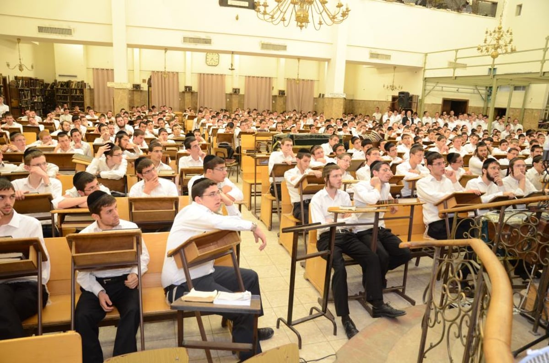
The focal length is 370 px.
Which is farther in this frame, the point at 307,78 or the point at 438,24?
the point at 307,78

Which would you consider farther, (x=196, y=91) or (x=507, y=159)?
(x=196, y=91)

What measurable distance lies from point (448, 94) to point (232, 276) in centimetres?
1738

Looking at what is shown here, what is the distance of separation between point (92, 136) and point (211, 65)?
1235 centimetres

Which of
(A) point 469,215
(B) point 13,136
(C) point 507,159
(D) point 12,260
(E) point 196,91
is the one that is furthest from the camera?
(E) point 196,91

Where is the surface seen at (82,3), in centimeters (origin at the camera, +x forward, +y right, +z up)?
(1295, -666, 617)

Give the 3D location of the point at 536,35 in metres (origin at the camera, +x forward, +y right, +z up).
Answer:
(15.60, 10.95, 6.11)

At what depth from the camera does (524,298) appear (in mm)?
3479

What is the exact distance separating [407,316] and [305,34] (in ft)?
44.7

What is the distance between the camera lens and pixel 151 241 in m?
2.96

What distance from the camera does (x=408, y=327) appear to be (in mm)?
3230

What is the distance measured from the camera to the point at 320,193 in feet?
12.6

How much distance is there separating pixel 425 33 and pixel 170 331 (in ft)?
56.6

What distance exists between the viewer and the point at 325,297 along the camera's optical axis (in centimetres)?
318

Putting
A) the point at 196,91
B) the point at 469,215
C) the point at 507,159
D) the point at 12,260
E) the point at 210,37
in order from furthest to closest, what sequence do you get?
the point at 196,91 → the point at 210,37 → the point at 507,159 → the point at 469,215 → the point at 12,260

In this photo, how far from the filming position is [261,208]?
6098 mm

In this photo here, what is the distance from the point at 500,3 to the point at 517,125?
6.63m

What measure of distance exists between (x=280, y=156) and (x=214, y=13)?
33.9 feet

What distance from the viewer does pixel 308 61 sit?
20125 millimetres

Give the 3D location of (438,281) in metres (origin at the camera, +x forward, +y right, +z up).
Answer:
(4.14, 1.82, -1.11)

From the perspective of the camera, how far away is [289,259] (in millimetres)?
4523

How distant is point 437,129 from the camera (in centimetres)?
1129
